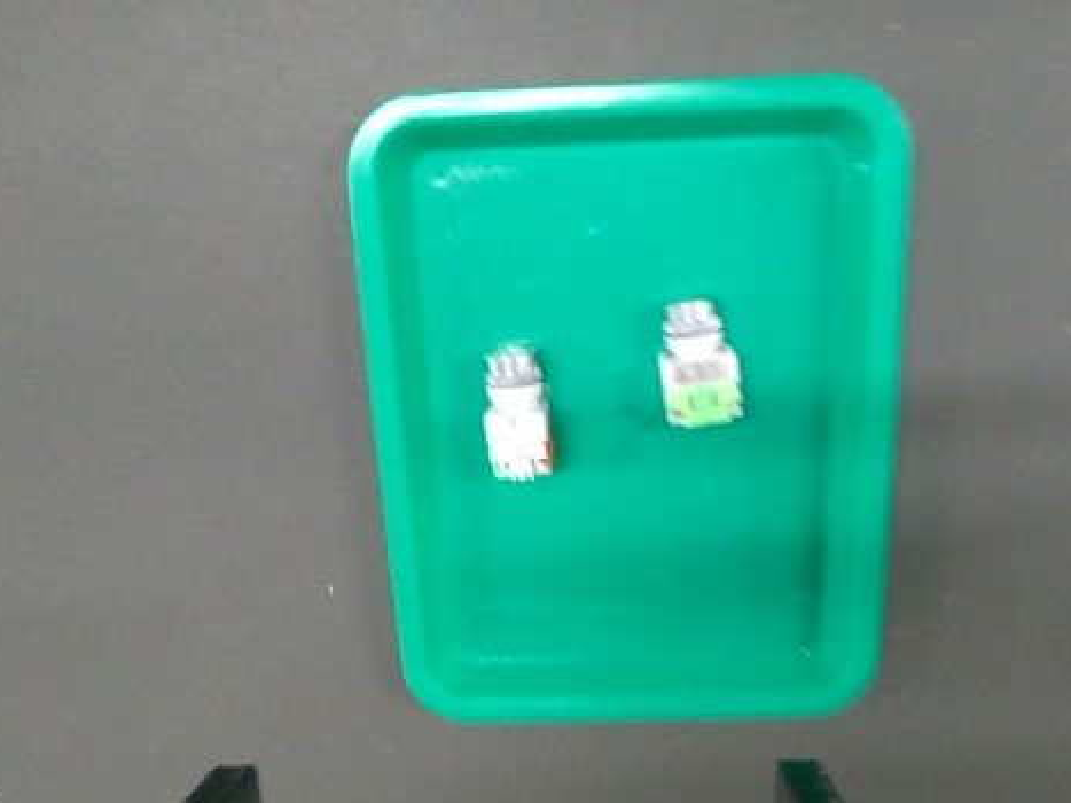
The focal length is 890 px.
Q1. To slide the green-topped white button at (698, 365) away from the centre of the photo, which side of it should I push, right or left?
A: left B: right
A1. A

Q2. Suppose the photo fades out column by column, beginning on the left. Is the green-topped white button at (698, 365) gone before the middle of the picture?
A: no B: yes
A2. A

